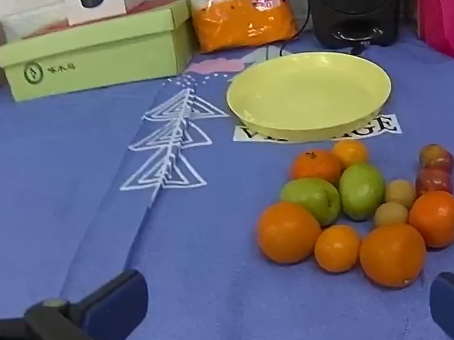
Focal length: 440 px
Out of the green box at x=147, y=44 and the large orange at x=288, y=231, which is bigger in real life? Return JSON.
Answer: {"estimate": "green box"}
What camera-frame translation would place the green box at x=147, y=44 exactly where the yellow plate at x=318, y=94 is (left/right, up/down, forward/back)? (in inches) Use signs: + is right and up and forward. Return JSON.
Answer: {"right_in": 8.8, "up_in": -3.2, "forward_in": -1.9}
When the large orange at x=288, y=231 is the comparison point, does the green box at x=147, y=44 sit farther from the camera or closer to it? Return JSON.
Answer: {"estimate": "farther"}
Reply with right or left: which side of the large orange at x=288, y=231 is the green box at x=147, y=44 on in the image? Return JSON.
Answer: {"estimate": "left"}
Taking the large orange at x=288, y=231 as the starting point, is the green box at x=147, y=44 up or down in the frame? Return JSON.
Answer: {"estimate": "up"}
